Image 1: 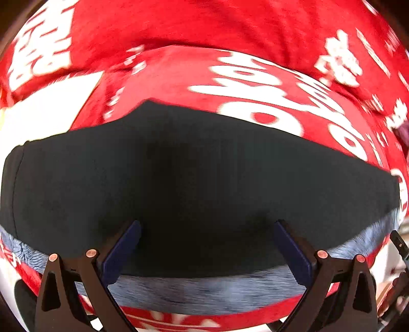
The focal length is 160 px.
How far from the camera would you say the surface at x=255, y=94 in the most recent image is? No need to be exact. 22 centimetres
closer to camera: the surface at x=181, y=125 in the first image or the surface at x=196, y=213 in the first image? the surface at x=196, y=213 in the first image
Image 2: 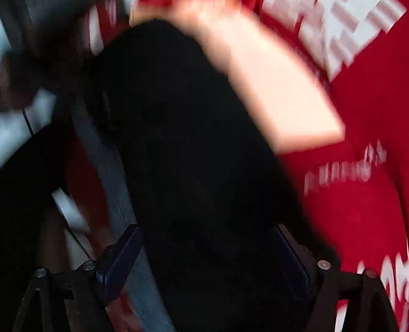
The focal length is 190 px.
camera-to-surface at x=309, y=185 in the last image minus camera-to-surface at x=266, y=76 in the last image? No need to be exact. -5 centimetres
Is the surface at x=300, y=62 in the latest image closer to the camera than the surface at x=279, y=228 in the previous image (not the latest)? no
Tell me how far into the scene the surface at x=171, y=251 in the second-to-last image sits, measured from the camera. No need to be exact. 11 centimetres
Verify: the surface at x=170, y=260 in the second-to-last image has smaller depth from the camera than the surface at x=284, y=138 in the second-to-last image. yes
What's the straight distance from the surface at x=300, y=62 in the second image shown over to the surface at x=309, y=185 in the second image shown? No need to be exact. 29 centimetres
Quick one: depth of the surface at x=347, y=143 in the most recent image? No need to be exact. 28 centimetres
